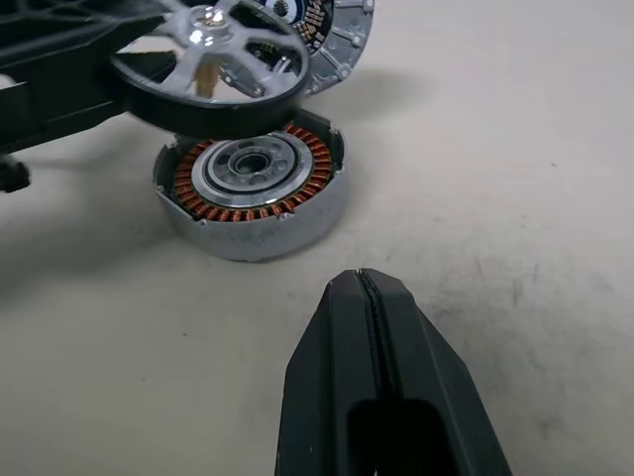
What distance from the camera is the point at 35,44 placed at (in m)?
0.10

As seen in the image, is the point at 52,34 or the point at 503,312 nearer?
the point at 52,34

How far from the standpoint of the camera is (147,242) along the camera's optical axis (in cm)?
19.8

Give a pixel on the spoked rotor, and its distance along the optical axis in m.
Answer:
[211, 59], 0.130 m

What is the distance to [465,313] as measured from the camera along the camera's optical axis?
0.16 metres

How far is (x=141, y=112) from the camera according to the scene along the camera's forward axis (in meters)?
0.12

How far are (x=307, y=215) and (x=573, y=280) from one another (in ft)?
0.38

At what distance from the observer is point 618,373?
139mm

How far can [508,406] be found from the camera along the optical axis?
13.5 centimetres

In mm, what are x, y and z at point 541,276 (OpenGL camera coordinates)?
(99, -17, -167)

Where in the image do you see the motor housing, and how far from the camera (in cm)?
[249, 194], 18.1 cm

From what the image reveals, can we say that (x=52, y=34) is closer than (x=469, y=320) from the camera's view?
Yes

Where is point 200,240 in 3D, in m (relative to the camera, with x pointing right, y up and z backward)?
(-0.051, -0.002, -0.179)

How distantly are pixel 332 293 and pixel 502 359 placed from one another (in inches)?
3.94

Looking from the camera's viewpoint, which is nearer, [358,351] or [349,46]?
[358,351]

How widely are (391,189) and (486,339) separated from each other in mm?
91

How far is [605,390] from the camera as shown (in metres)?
0.14

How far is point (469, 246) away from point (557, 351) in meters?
0.06

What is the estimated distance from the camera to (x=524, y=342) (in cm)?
14.9
